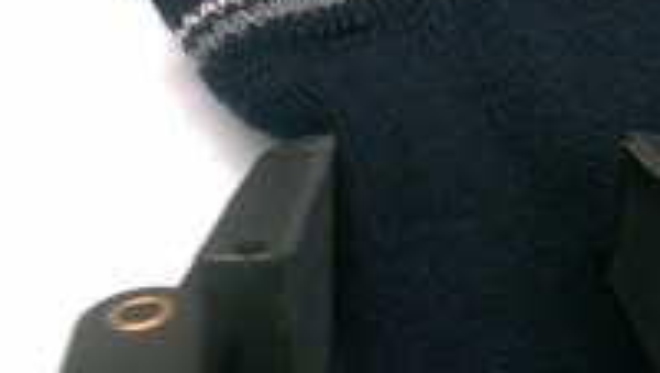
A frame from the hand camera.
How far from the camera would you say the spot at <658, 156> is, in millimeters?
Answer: approx. 95 mm
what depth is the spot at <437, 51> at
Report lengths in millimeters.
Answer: approx. 125 mm
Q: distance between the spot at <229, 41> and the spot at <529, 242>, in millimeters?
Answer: approx. 58 mm
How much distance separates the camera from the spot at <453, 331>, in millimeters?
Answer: approx. 104 mm
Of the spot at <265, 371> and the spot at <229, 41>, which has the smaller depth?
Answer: the spot at <265, 371>
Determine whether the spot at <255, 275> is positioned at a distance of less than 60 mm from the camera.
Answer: no
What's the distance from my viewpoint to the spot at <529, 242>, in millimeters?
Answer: approx. 110 mm
